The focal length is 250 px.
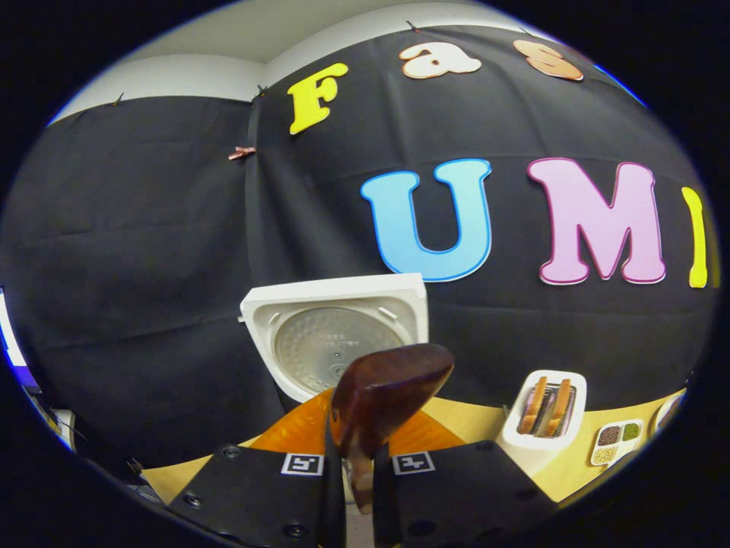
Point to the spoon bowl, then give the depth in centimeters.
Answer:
[390,388], 5.9 centimeters

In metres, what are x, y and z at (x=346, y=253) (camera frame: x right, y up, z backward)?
(-0.052, 0.064, -0.684)

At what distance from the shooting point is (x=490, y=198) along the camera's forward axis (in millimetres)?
456

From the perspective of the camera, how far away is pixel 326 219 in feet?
2.292

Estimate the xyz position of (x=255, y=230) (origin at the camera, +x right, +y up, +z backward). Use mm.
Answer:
(-390, 181, -804)

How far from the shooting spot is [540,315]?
1.442 ft

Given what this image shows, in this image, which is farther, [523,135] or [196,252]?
[196,252]

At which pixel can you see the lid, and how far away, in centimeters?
(334, 339), 30.9 centimeters

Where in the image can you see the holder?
(547, 415)

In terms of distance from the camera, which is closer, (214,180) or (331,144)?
(331,144)

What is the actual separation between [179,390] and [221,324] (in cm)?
37.4

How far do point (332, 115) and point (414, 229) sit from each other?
0.498 meters

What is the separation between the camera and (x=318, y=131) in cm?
64.9

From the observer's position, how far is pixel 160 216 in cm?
59.1

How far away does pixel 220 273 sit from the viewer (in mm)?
760

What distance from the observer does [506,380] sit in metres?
0.494

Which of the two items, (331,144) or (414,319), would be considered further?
(331,144)

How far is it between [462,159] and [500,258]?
0.262 m

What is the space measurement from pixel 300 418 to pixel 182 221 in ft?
2.832

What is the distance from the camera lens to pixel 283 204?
74.0cm
